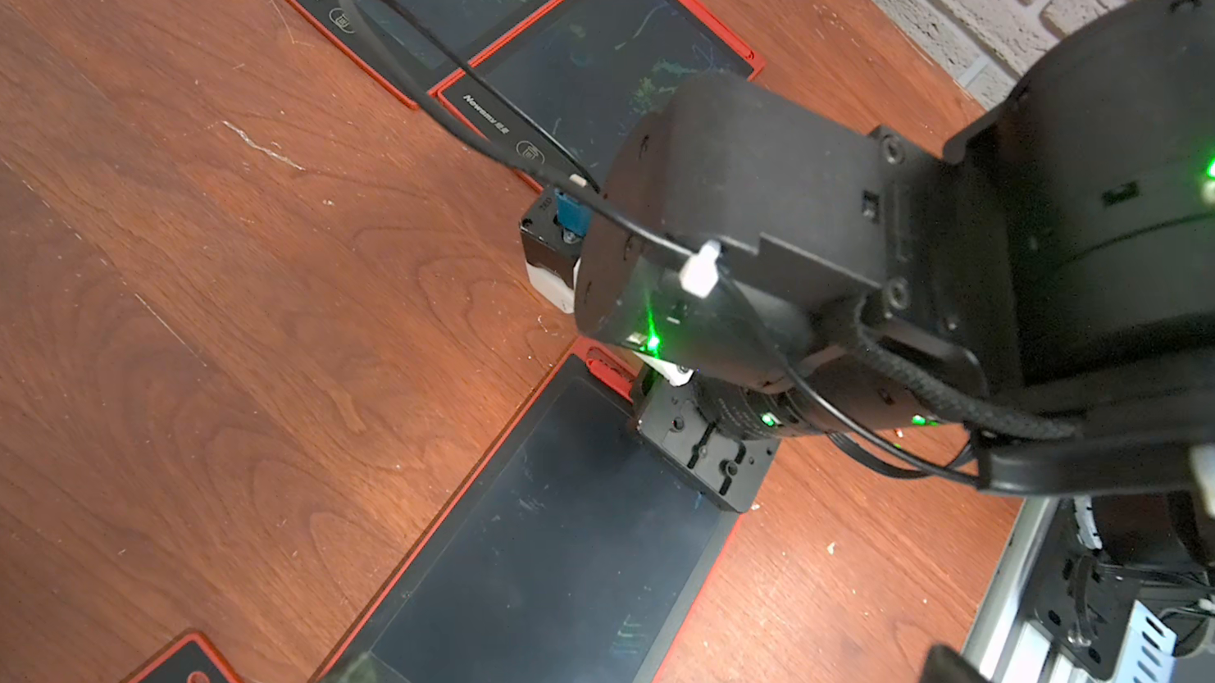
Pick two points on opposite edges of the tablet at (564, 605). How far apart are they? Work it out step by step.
Real span ≈ 14.0 cm
Endpoints: (442, 512), (655, 675)
Span in pixels = √((655 − 442)² + (675 − 512)²) = 268 px
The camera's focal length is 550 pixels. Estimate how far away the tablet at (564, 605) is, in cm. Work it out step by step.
Depth = focal length × real span / span in pixels = 550 × 14.0 / 268 = 28.7 cm
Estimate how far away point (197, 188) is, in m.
0.310
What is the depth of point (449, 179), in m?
0.350
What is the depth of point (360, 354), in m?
0.307
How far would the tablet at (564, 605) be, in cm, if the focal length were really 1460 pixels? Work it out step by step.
Depth = focal length × real span / span in pixels = 1460 × 14.0 / 268 = 76.3 cm
